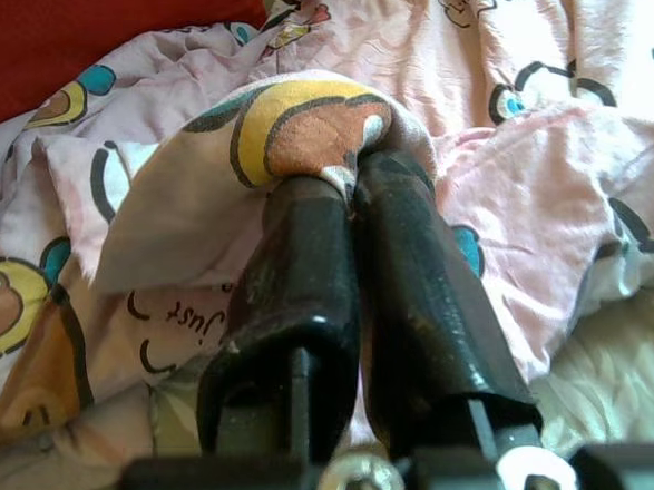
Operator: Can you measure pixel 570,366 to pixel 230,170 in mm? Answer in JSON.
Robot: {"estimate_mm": 322}
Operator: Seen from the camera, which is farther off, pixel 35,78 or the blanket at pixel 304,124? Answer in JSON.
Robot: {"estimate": "pixel 35,78"}
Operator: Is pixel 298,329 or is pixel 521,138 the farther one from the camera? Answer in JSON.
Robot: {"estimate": "pixel 521,138"}
